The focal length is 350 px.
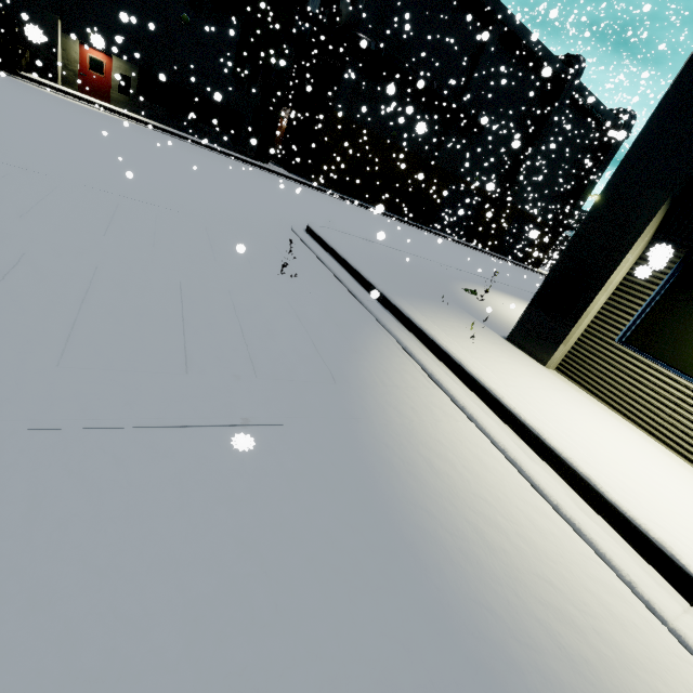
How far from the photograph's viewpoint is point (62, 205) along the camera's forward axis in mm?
4957

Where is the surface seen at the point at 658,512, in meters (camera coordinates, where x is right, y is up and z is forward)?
(2.82, -1.50, 3.13)

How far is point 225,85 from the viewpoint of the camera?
854 inches

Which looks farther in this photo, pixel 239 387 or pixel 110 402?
pixel 239 387

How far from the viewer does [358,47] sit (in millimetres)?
22500

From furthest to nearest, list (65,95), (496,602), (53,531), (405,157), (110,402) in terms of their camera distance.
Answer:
1. (405,157)
2. (65,95)
3. (110,402)
4. (496,602)
5. (53,531)

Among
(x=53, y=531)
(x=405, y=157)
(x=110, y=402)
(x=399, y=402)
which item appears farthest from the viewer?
(x=405, y=157)

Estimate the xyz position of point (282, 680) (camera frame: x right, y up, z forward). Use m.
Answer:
(-0.26, -1.36, 1.42)

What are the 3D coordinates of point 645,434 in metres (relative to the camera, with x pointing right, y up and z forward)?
(4.17, -1.23, 4.82)

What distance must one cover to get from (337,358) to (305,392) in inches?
34.5

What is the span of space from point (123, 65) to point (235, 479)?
1056 inches

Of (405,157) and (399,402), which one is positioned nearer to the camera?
(399,402)

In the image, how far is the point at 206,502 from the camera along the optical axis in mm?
1948

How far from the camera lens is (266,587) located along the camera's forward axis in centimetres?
170

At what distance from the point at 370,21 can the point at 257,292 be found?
27.4 metres

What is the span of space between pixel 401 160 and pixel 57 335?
3133cm

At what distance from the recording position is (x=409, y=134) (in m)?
28.2

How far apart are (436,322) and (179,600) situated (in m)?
5.09

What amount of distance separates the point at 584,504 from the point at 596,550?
0.50 meters

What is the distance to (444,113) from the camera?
2830 cm

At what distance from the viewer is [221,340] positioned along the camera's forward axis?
3424 mm

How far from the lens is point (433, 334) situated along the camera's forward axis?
16.8 ft

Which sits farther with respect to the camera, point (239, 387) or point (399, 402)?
point (399, 402)
